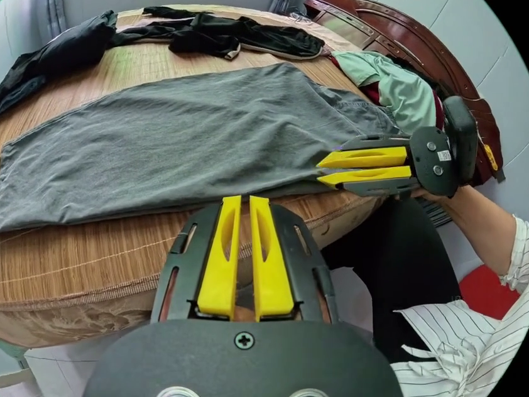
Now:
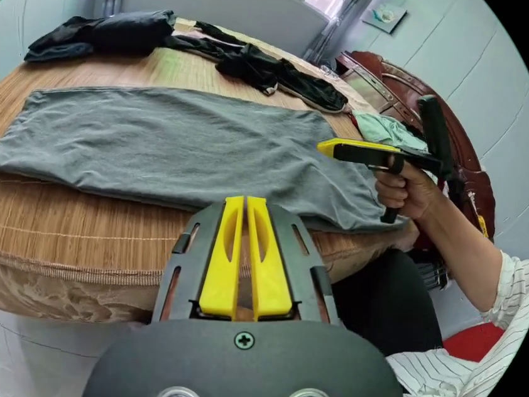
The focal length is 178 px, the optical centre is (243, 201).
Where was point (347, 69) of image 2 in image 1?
[318, 11]
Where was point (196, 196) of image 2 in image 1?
[163, 196]
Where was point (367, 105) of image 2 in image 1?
[347, 44]
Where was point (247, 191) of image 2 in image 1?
[215, 174]
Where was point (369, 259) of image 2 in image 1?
[372, 208]
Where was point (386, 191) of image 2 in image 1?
moved
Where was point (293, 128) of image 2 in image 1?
[262, 87]
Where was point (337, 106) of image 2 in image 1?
[312, 51]
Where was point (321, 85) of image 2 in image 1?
[291, 33]
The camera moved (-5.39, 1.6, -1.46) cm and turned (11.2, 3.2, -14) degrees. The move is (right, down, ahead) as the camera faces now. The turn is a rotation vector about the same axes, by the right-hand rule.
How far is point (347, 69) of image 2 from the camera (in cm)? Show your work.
Same point in image 1: (318, 11)
Lens distortion: too large to triangulate
Estimated depth ~ 156.5 cm
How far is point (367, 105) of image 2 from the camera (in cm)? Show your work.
Same point in image 1: (347, 44)
Lens distortion: too large to triangulate
Estimated depth ~ 129.3 cm
